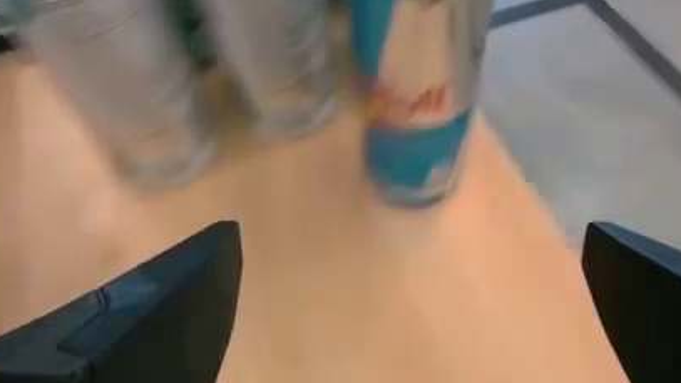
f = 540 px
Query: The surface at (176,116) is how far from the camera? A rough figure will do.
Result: About 263mm
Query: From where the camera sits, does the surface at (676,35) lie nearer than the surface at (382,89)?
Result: No
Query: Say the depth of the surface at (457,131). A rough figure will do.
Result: About 223mm
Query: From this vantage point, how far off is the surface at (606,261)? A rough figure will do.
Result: About 96mm
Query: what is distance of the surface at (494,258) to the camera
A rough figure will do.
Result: About 247mm
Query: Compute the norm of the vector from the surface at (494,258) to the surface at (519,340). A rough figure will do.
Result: About 38mm
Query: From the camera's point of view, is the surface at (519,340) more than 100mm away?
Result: Yes
